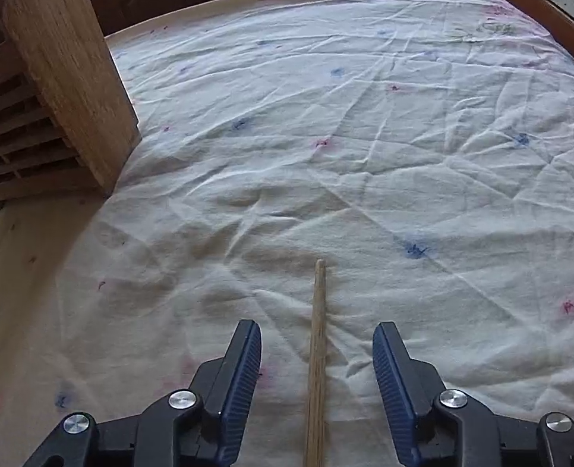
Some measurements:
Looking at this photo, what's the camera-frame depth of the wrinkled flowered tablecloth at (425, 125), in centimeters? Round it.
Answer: Roughly 19 centimeters.
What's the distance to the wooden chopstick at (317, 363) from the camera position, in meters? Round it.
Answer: Maybe 0.13 meters.
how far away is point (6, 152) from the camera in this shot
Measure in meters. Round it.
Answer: 0.18 meters, roughly.
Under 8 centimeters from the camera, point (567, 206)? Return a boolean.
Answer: False
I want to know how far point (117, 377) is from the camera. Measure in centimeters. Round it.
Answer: Point (117, 377) sits about 14 centimeters away.
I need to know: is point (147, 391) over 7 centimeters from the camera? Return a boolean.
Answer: True
